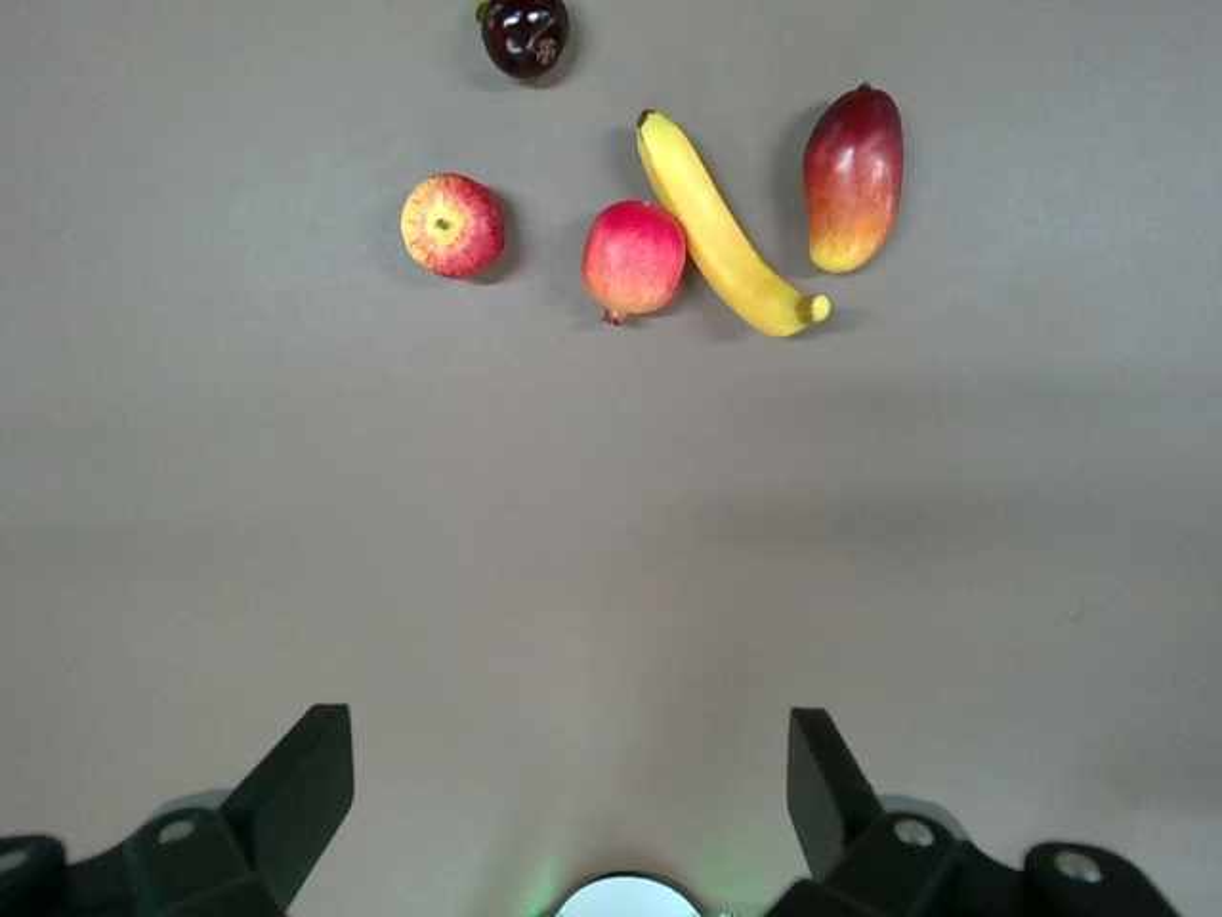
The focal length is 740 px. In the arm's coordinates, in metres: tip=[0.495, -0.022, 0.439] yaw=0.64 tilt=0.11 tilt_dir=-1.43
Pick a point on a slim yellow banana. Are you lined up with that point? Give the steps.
Slim yellow banana: pixel (726, 228)
Spot straight below the gripper: (633, 442)
Offset right in the image: about 0.071 m
Offset up in the image: about 0.160 m
Image right, in the arm's axes = (cos(yaw), sin(yaw)) = (cos(0.64), sin(0.64)) = (0.802, 0.597)
Image up, in the arm's axes = (-sin(yaw), cos(yaw)) = (-0.597, 0.802)
Move = offset right * image right + offset up * image up = 0.071 * (0.802, 0.597) + 0.160 * (-0.597, 0.802) = (-0.039, 0.171) m
Target = tip + move = (0.495, -0.022) + (-0.039, 0.171) = (0.456, 0.149) m
Distance to move = sqrt((-0.039)^2 + 0.171^2) = 0.175 m
Lined up (within 0.02 m)? 0.175 >= 0.02, so no
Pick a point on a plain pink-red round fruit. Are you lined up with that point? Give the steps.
Plain pink-red round fruit: pixel (634, 258)
Spot straight below the gripper: (633, 442)
Offset right in the image: about 0.006 m
Offset up in the image: about 0.138 m
Image right, in the arm's axes = (cos(yaw), sin(yaw)) = (cos(0.64), sin(0.64)) = (0.802, 0.597)
Image up, in the arm's axes = (-sin(yaw), cos(yaw)) = (-0.597, 0.802)
Move = offset right * image right + offset up * image up = 0.006 * (0.802, 0.597) + 0.138 * (-0.597, 0.802) = (-0.078, 0.114) m
Target = tip + move = (0.495, -0.022) + (-0.078, 0.114) = (0.417, 0.092) m
Distance to move = sqrt((-0.078)^2 + 0.114^2) = 0.138 m
Lined up (within 0.02 m)? 0.138 >= 0.02, so no
